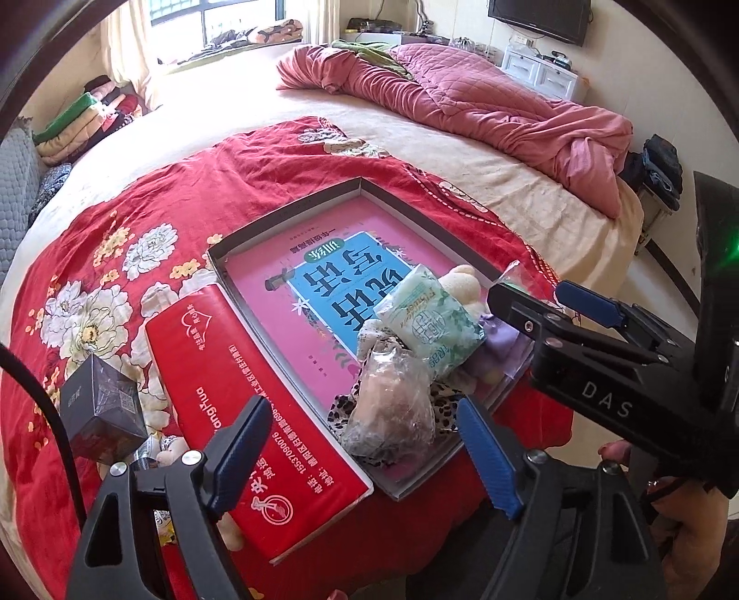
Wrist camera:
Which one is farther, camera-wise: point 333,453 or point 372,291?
Point 372,291, it's more distant.
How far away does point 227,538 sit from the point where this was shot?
The depth is 129mm.
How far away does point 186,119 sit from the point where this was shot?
It's about 653mm away.
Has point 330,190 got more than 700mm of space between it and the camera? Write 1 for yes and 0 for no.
0
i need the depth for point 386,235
Estimated at 328mm.
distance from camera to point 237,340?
Depth: 163mm.
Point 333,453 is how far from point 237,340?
Around 88mm, point to point.
